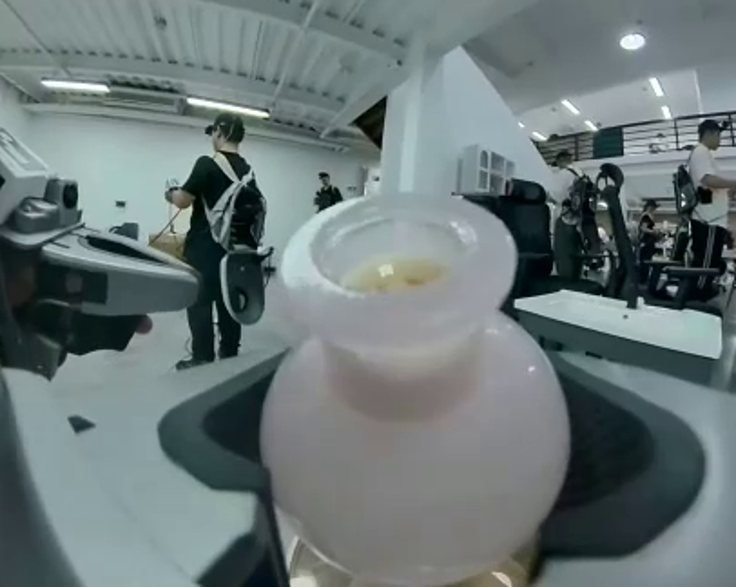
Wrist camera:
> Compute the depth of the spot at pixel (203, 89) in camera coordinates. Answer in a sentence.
The camera is separated from the spot at pixel (203, 89) by 320 centimetres.
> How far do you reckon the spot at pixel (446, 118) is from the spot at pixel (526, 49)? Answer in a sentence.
The spot at pixel (526, 49) lies at a distance from the spot at pixel (446, 118) of about 411 centimetres.
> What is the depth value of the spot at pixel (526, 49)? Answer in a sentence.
The distance between the lens and the spot at pixel (526, 49) is 379 centimetres.
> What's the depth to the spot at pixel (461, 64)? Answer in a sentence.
From the viewpoint of this photo, the spot at pixel (461, 64) is 272 centimetres away.
